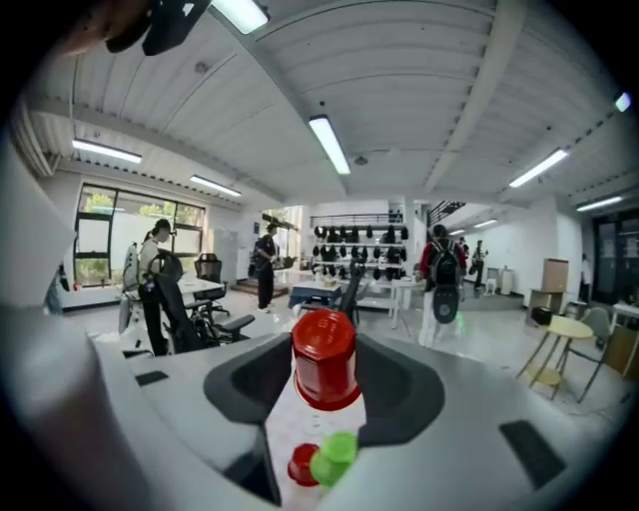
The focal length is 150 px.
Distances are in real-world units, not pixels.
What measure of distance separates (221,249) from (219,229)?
582 millimetres

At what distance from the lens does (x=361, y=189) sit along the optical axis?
3.491m

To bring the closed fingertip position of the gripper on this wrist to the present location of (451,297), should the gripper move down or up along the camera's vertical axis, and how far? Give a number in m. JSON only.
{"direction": "down", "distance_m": 0.385}

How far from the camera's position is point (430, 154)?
6.110 feet

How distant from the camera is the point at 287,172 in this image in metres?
2.846

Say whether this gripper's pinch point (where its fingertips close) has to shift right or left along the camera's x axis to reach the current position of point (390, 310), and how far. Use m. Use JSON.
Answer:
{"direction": "right", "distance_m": 1.368}

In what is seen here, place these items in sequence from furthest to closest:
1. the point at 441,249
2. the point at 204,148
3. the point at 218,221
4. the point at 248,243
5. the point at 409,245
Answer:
the point at 248,243
the point at 218,221
the point at 409,245
the point at 204,148
the point at 441,249

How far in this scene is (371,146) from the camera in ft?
6.454

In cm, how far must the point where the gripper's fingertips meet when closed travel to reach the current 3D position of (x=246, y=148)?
293.3

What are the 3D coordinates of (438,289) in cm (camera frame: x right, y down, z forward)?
(137.6, 35.3, 151.1)

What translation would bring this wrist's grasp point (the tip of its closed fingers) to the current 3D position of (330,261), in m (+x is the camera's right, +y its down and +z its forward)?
(0.195, -0.011, 3.177)

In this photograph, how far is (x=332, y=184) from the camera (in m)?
3.359

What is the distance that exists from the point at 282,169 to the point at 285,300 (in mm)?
3013

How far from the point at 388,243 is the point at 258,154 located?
117.66 inches

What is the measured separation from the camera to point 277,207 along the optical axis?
4427 mm

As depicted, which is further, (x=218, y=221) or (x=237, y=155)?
(x=218, y=221)

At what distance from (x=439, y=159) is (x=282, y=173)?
3020 mm

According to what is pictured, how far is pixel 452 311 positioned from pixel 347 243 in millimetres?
2259

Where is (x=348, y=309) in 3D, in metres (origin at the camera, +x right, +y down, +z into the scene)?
(0.238, 0.447, 1.304)

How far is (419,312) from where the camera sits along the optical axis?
9.606 ft

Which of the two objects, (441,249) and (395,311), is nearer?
(441,249)

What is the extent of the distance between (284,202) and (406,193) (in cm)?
332.7

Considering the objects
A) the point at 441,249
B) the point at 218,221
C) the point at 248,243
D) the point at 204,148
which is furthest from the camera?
the point at 248,243

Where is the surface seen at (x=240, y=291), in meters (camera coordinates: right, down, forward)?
(-2.414, 0.935, 4.064)

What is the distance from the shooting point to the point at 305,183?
335.5cm

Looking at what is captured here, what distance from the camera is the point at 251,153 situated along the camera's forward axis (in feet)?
6.986

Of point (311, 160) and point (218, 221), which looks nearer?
point (311, 160)
